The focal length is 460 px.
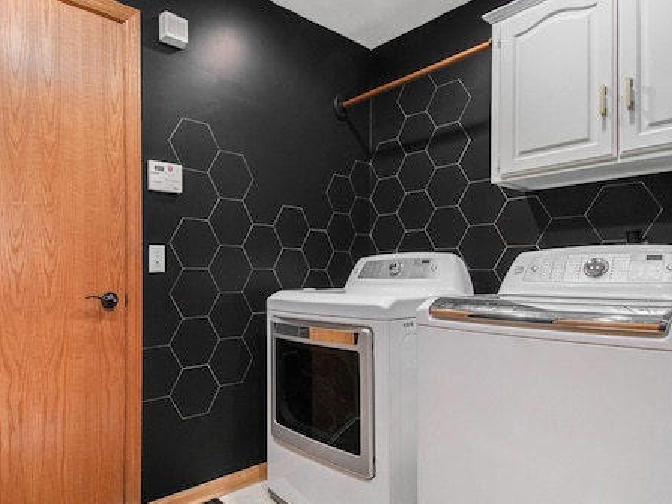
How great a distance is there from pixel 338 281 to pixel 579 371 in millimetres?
1626

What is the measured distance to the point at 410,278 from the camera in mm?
2143

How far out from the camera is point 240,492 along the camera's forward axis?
2030 millimetres

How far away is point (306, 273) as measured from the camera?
2.47 meters

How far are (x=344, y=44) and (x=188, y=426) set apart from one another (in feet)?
7.34

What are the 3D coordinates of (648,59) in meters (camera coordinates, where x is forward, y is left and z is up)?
(1.64, -1.00, 0.62)

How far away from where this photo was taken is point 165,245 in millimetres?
1867

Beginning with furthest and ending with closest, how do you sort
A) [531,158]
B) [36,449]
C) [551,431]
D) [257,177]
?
[257,177] → [531,158] → [36,449] → [551,431]

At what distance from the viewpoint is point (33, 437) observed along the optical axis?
147 cm

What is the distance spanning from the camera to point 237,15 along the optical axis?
219 cm

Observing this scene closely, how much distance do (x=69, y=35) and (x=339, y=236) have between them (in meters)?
1.62

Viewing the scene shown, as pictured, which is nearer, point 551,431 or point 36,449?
point 551,431

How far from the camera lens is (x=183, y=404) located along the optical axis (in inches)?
74.7

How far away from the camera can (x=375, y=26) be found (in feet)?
8.58

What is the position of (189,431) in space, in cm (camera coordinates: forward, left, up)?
(191, 65, -79)

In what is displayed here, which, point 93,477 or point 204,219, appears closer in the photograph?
point 93,477

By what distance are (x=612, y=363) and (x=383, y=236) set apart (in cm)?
171

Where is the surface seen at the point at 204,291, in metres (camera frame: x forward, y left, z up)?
(2.00, 0.60, -0.18)

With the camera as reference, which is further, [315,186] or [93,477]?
[315,186]

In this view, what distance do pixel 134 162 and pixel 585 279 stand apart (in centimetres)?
170

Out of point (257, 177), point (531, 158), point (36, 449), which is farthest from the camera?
point (257, 177)

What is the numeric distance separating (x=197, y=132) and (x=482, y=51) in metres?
1.41

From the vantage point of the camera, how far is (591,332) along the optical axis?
1.13 meters
